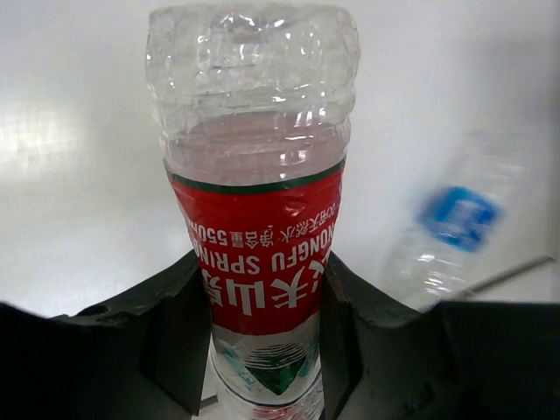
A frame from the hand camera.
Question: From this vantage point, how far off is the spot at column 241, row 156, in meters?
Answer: Roughly 0.085m from the viewpoint.

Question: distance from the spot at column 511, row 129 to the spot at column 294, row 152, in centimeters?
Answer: The distance is about 38.7cm.

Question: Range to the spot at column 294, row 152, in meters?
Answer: It's about 0.088m away.

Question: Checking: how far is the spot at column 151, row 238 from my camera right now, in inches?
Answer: Approximately 9.5in.

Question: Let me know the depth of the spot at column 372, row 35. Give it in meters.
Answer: Somewhere near 0.284m.

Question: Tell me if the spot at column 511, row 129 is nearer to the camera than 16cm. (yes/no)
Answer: No.

